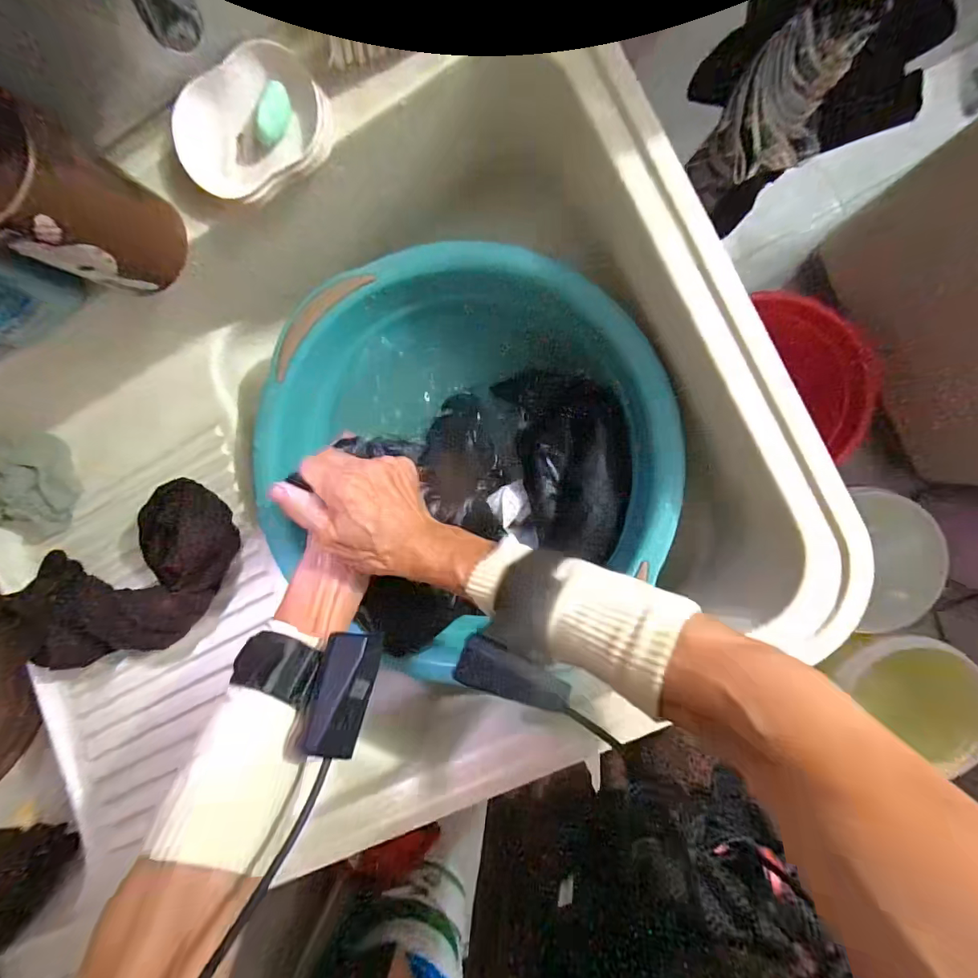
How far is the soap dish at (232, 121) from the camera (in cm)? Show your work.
Endpoints: (185, 172), (316, 82)
True size ≈ 11.9 cm
Size in pixels = sqrt((316 - 185)^2 + (172 - 82)^2) = 159 px
Focal length ≈ 450 px
Depth = focal length * true size / size in pixels = 450 * 11.9 / 159 = 33.7 cm
